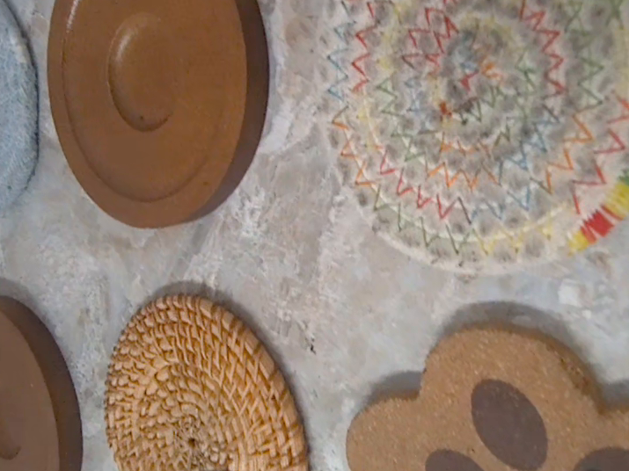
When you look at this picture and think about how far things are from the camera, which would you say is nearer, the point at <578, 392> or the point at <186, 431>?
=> The point at <578, 392> is in front.
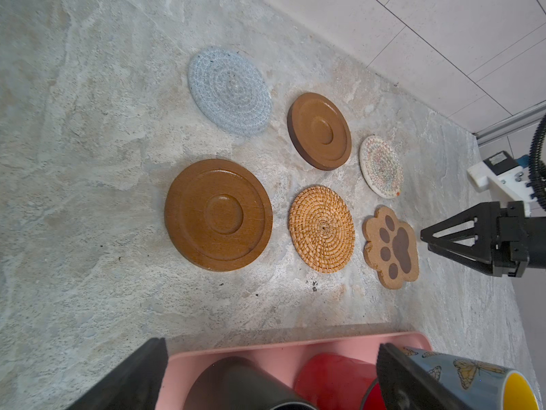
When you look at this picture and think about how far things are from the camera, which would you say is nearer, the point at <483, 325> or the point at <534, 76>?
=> The point at <483, 325> is in front.
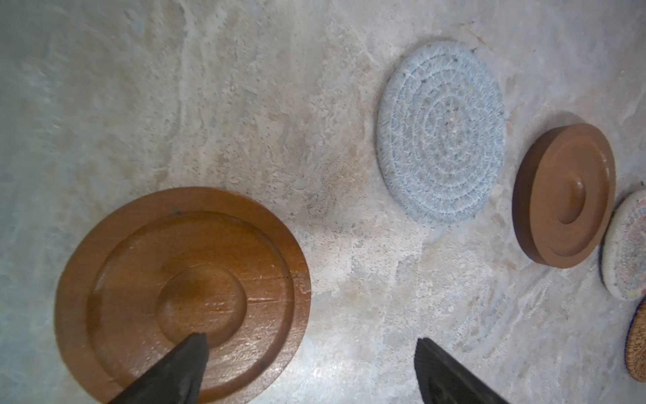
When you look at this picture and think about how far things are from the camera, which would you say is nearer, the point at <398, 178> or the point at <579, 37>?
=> The point at <398, 178> is in front.
